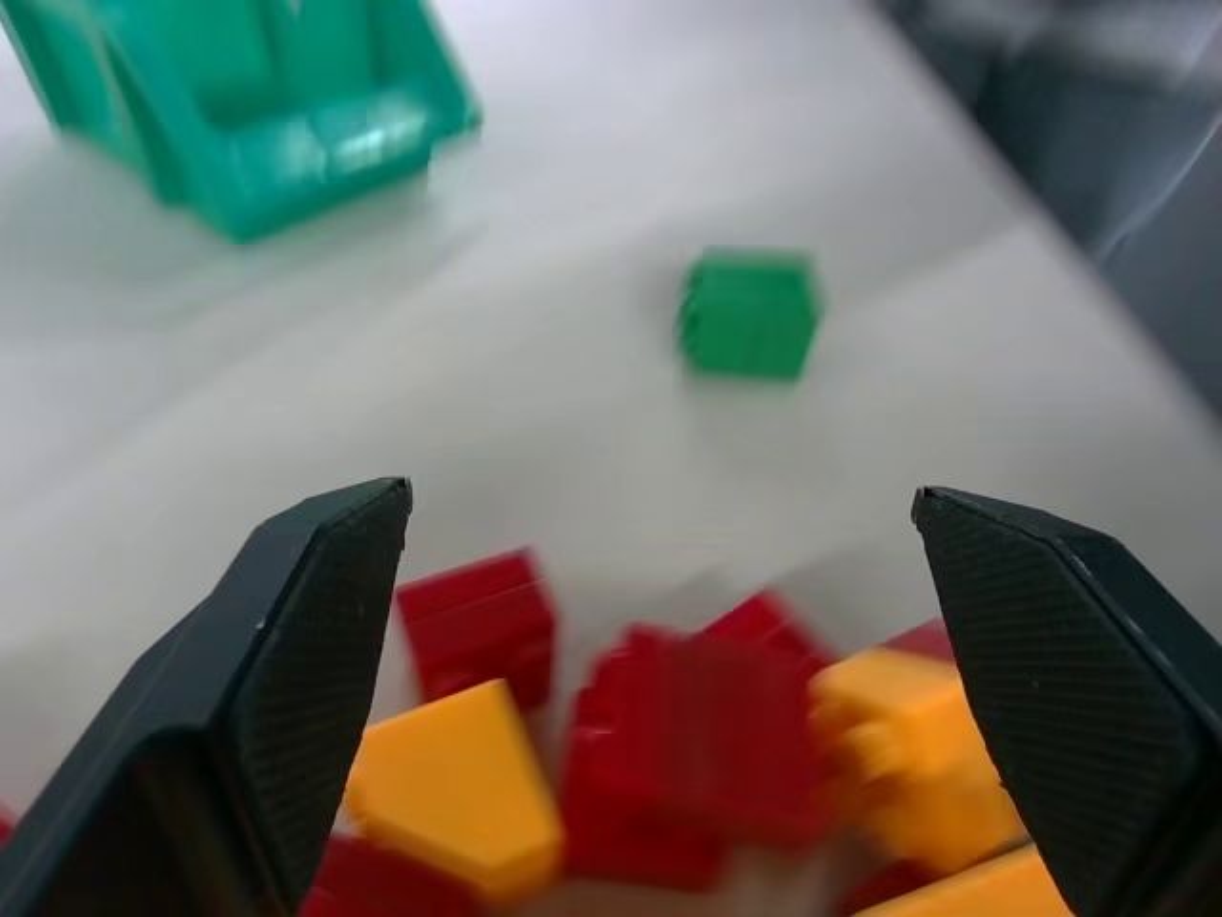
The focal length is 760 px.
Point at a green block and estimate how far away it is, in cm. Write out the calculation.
Location: (749, 316)
Endpoints: (679, 307), (818, 319)
Span in pixels = sqrt((818 - 679)^2 + (319 - 307)^2) = 140 px
Physical span ≈ 4.4 cm
Distance = focal length * physical span / span in pixels = 760 * 4.4 / 140 = 23.9 cm
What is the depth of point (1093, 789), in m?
0.067
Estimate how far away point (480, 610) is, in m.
0.151
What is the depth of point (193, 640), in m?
0.062
